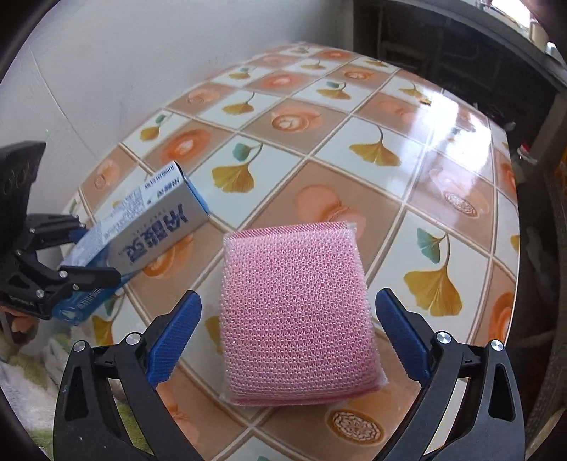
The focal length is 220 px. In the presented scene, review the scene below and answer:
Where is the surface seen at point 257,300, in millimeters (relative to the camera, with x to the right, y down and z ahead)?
(-17, 36, 115)

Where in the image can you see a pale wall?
[117,71]

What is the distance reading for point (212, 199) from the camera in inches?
8.58

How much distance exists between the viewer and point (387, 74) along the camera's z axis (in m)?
0.33

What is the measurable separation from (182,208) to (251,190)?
7.2 centimetres

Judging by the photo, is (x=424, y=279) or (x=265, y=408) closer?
(x=265, y=408)

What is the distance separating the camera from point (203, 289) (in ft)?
0.56

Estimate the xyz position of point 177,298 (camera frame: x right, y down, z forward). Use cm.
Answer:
(-9.8, 5.6, 17.0)

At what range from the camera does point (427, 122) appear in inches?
9.59

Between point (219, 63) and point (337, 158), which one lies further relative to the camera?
point (219, 63)

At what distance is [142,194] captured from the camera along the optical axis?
0.17 metres

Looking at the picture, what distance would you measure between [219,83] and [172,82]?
4.23 inches

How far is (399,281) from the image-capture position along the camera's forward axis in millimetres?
153

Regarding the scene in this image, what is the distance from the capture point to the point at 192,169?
0.806 ft

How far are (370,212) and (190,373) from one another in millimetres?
206

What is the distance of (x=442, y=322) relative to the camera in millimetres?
130

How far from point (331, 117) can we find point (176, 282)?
0.27m

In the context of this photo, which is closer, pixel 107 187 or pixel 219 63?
pixel 107 187
